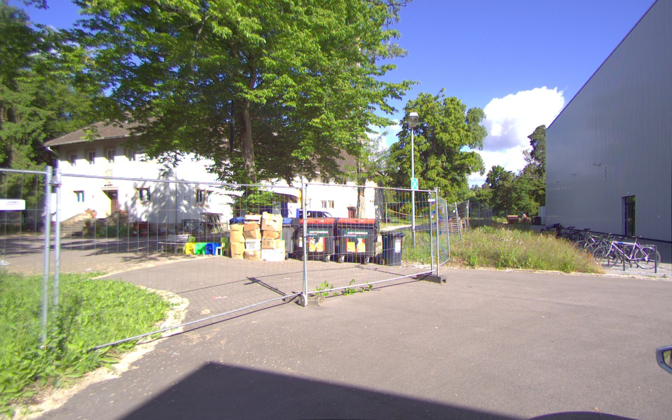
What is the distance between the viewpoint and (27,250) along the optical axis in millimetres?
16096

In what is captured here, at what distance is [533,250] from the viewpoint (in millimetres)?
10233

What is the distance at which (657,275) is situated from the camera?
8990mm

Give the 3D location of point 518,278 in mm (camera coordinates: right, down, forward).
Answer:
(4371, 1545, 8377)

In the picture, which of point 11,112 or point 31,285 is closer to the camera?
point 31,285

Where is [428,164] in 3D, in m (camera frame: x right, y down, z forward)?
(11.85, -6.06, 45.51)

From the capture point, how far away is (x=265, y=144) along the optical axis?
633 inches

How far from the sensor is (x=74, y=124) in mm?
34567

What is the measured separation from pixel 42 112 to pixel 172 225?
1524 cm

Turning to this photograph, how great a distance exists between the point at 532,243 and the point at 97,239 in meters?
23.7

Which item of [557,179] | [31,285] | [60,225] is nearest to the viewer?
[31,285]

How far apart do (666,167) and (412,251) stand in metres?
18.6

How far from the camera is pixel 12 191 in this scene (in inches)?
1069

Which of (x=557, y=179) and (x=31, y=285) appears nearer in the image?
(x=31, y=285)

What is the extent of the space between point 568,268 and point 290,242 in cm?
865

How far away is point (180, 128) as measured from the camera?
11.0m

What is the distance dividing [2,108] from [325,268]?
35.3 metres

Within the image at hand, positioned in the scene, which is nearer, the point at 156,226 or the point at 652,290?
the point at 652,290

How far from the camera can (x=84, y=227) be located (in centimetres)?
2479

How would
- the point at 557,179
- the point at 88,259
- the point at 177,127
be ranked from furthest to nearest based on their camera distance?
the point at 557,179 > the point at 88,259 > the point at 177,127

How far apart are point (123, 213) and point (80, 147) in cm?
799

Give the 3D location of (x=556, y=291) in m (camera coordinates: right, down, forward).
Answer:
(4.33, 1.50, 6.84)

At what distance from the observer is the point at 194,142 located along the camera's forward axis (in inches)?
547
